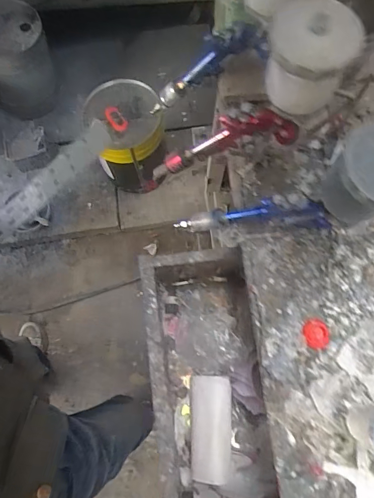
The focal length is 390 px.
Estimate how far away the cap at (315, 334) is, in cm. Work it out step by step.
Opposite edges: (316, 318), (316, 350)
Physical size ~ 5.1 cm
Size in pixels = 350 - 318 = 32 px
Depth = focal length * physical size / size in pixels = 390 * 5.1 / 32 = 62.2 cm
